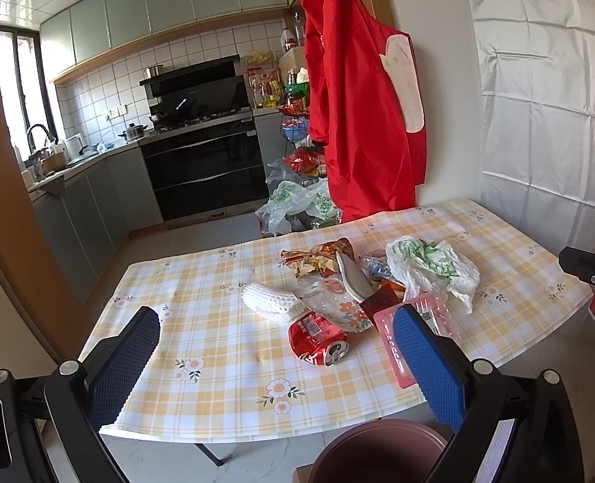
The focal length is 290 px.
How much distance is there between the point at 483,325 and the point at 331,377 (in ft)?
1.012

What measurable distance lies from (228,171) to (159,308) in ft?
5.426

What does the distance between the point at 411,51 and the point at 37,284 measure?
1629mm

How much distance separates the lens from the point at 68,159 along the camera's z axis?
1.880 metres

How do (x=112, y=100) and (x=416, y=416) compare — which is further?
(x=112, y=100)

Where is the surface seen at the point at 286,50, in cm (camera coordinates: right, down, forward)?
(-5.1, -139.5, 177.6)

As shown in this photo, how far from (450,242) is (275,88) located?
6.247 ft

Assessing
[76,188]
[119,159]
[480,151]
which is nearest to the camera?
[480,151]

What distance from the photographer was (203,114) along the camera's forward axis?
7.220 ft

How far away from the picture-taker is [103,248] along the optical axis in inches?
65.44

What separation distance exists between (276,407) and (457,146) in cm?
91.4

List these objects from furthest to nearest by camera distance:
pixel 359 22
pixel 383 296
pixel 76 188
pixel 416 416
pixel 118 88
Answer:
1. pixel 118 88
2. pixel 76 188
3. pixel 416 416
4. pixel 359 22
5. pixel 383 296

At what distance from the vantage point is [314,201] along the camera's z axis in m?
1.477

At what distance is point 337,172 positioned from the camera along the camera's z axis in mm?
821

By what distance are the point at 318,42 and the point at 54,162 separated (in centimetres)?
213.2

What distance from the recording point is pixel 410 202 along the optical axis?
873mm

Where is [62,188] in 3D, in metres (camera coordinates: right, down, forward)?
(-1.328, -0.287, 1.215)

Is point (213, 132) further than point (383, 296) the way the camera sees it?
Yes

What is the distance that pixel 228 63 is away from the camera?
6.859 ft

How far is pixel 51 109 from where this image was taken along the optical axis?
1759mm

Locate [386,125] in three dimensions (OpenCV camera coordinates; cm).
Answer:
(25.6, -32.0, 73.6)

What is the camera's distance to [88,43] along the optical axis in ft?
4.917

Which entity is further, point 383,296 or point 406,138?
point 406,138
